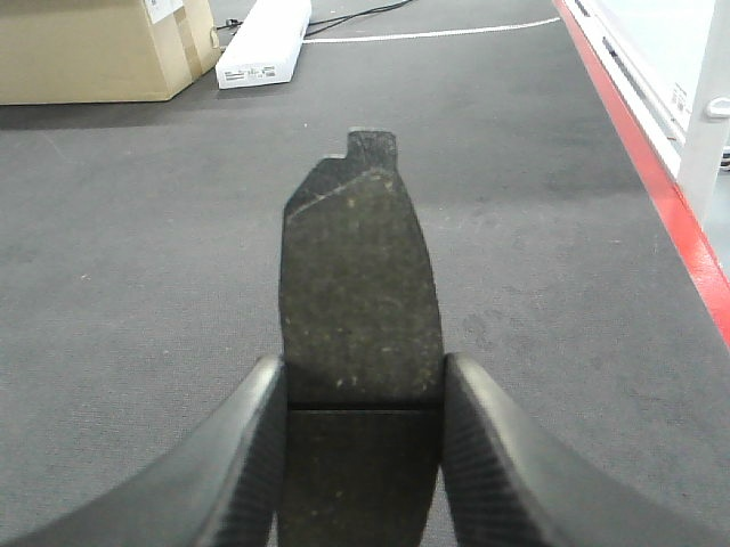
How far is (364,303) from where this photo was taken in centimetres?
11.8

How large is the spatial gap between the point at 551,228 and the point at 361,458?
52.3cm

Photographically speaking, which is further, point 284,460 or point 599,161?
point 599,161

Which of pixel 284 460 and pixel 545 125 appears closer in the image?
pixel 284 460

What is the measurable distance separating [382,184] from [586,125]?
2.500 feet

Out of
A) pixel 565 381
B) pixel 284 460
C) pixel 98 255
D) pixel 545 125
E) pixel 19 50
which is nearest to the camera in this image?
pixel 284 460

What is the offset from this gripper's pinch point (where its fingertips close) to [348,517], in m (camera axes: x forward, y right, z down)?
(0.003, -0.003, 0.027)

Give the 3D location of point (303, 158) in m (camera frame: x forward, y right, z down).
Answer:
(0.811, -0.086, -0.139)

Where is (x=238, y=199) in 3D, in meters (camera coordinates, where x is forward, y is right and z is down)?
(0.731, -0.162, -0.071)

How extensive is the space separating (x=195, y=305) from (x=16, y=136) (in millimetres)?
697

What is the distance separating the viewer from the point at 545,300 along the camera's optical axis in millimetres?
508

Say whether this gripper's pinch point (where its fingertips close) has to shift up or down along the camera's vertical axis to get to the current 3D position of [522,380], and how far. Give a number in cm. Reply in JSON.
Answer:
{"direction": "down", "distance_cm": 5.9}

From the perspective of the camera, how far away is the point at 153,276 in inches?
24.04

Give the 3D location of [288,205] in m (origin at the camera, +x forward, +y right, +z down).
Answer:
(0.119, -0.016, -0.010)

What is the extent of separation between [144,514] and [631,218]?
61.9cm

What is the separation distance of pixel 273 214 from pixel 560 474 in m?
0.64

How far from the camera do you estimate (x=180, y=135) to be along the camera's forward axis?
36.82 inches

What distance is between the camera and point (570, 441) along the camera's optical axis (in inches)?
14.57

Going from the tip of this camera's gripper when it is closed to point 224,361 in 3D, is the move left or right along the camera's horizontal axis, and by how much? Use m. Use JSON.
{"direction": "left", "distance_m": 0.122}

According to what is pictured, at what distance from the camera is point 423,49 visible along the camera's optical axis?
1165 millimetres

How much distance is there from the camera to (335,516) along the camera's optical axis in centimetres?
12.3

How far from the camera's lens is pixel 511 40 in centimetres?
114.5

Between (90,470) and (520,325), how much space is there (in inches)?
14.02

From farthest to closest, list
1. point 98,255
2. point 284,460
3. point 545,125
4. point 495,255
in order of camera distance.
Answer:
point 545,125, point 98,255, point 495,255, point 284,460

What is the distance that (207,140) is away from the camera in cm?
90.5

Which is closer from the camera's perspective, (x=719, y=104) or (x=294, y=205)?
(x=294, y=205)

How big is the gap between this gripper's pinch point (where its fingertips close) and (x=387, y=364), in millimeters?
9
